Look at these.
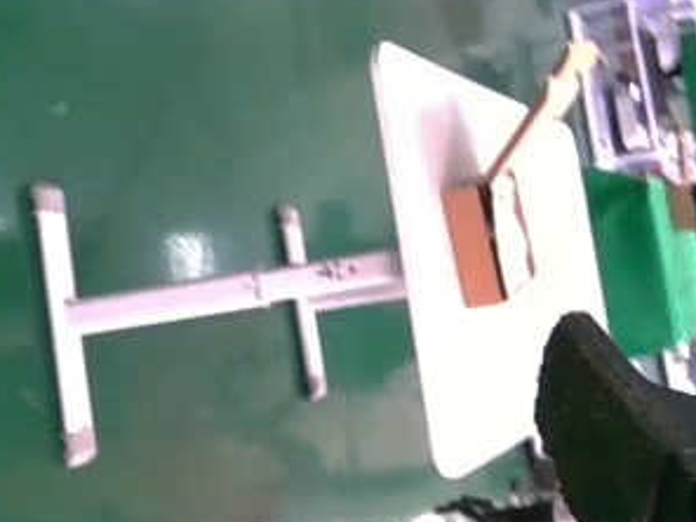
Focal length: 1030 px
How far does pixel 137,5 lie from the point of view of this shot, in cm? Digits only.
212
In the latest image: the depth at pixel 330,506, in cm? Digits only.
252
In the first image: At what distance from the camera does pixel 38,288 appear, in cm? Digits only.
169
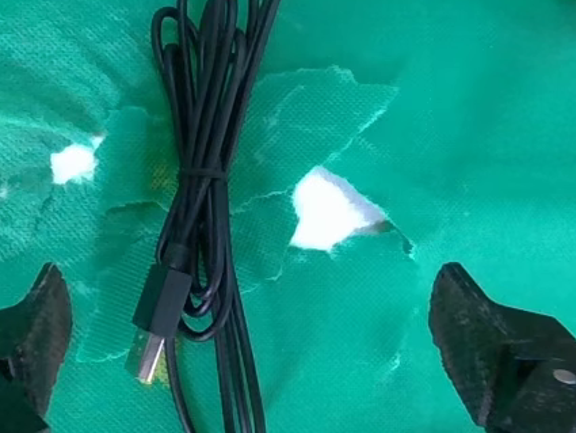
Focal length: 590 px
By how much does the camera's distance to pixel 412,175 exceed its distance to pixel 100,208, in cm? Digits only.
4
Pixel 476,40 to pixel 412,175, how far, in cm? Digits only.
6
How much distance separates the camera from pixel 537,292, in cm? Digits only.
23
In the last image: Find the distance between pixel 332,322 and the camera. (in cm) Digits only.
19
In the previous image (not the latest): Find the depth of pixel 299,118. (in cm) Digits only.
277
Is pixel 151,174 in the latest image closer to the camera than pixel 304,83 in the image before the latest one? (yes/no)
Yes
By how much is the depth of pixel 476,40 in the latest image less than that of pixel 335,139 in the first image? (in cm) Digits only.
274
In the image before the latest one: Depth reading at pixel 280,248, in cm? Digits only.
255
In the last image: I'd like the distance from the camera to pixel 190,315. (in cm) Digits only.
16
